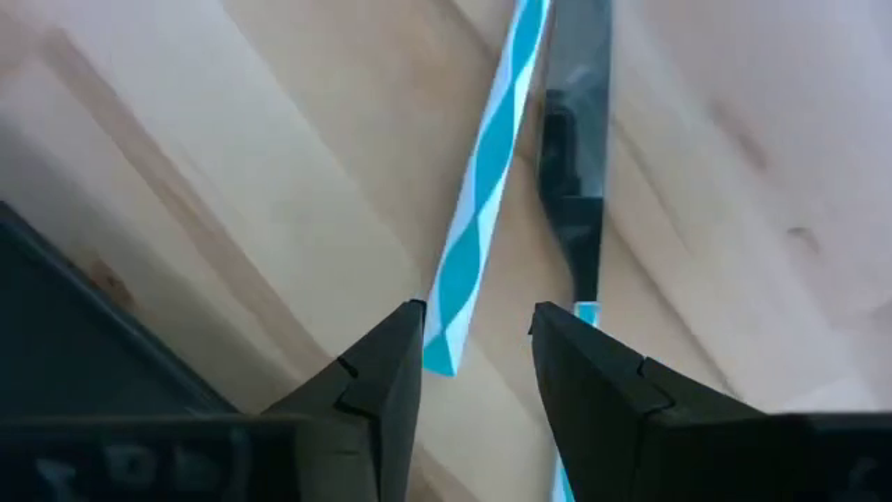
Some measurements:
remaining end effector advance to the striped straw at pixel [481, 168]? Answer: About 3.0 cm.
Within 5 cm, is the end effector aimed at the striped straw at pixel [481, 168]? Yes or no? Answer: Yes.
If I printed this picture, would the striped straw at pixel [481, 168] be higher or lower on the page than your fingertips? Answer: Higher.
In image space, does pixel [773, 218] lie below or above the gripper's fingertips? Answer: Above.
